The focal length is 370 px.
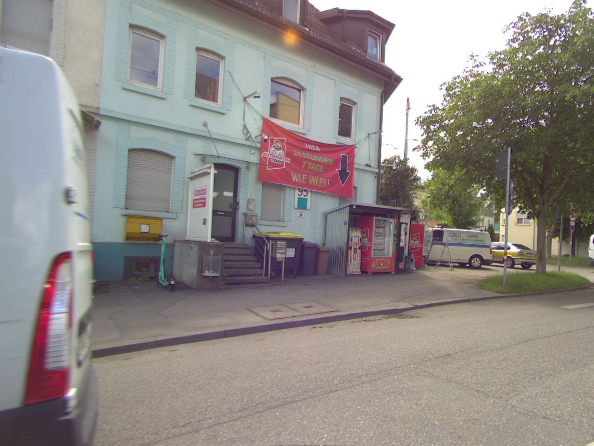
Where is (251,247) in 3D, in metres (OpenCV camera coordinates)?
(-1.39, 0.73, 11.48)

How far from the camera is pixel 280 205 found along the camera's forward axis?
40.2ft

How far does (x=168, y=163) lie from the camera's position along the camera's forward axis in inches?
75.3

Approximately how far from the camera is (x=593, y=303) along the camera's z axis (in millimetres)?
8861

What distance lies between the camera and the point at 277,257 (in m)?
10.7

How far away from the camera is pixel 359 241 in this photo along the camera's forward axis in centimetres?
1301

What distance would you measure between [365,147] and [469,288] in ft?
21.1

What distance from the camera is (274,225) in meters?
12.0

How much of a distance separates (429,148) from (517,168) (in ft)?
11.7

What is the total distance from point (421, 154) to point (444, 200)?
24.0m

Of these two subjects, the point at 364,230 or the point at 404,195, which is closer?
the point at 364,230

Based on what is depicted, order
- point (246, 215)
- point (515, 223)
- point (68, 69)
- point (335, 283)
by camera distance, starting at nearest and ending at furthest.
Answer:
point (68, 69) → point (335, 283) → point (246, 215) → point (515, 223)

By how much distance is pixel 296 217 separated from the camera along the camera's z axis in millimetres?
12492

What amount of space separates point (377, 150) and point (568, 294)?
26.0ft

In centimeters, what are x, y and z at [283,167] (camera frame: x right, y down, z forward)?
(-41, -174, 1198)

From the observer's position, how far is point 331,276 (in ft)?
37.1

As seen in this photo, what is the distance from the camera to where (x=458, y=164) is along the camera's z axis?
45.3ft

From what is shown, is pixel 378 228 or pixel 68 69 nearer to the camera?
pixel 68 69

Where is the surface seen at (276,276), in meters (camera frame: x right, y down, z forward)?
(-0.59, 1.52, 10.83)

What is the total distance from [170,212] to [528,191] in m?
17.1

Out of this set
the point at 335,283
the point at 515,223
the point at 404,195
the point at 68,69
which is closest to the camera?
the point at 68,69

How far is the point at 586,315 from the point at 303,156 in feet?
28.3

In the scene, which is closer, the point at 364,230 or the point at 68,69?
the point at 68,69
